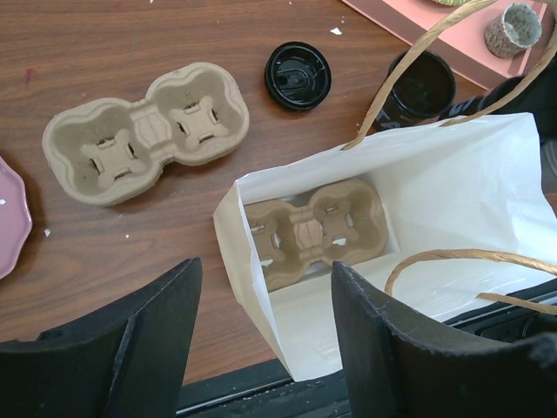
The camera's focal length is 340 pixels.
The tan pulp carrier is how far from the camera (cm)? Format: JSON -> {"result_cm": 46.8}
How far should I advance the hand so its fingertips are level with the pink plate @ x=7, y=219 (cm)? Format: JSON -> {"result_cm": 16.3}
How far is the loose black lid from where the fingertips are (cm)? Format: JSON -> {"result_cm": 37.5}
